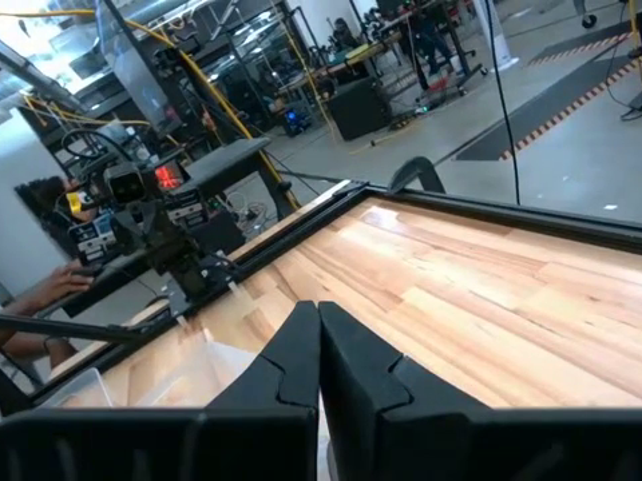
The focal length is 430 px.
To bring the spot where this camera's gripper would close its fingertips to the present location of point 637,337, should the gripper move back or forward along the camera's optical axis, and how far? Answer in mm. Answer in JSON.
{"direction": "forward", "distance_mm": 242}

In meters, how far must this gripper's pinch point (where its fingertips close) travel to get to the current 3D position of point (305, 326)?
0.022

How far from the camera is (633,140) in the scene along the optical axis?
2.336 m

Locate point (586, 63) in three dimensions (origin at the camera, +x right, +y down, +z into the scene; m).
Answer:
(2.163, -1.449, 3.712)

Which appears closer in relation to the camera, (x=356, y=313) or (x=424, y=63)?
(x=356, y=313)

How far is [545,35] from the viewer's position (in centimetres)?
514.8

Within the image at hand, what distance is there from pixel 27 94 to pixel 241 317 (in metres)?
5.019

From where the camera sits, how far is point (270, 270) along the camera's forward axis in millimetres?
792

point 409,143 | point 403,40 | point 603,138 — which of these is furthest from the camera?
point 403,40

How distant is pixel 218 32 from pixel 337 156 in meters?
1.904

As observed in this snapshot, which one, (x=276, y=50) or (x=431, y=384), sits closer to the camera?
(x=431, y=384)

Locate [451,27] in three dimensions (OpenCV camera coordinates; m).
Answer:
(1.311, -2.160, 4.493)

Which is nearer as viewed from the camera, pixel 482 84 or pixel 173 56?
pixel 173 56

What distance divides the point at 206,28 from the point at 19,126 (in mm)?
2417

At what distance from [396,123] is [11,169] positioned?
4.373 metres

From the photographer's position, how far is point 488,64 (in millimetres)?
4874

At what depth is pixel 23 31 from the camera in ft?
12.922

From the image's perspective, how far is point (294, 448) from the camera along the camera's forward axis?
3.5 cm

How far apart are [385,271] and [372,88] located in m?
4.366

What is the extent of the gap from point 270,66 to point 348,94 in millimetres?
1058

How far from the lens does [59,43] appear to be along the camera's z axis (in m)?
4.307

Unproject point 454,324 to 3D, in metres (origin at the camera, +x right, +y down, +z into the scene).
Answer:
(0.134, 0.085, 0.450)

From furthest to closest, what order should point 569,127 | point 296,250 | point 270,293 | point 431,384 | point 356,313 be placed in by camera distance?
1. point 569,127
2. point 296,250
3. point 270,293
4. point 356,313
5. point 431,384

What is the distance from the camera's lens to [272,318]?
62.7 centimetres

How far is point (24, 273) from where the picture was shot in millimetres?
4859

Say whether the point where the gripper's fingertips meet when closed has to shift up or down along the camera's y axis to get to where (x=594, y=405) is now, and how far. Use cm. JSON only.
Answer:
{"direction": "down", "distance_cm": 9.7}

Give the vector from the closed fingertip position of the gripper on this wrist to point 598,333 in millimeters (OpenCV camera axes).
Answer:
(223, 56, 258)
